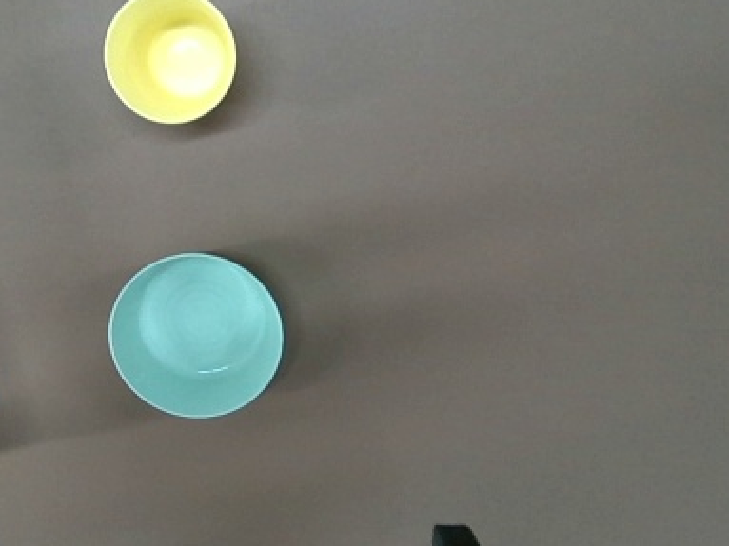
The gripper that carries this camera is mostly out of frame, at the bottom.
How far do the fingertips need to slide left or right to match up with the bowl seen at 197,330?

4.1 cm to the left

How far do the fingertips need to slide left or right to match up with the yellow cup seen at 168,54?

5.6 cm to the left

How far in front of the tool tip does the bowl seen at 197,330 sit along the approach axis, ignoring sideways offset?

38.8 cm

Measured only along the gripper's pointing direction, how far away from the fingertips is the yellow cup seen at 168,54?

35.7 cm

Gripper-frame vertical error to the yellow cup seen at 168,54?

17.1 cm up

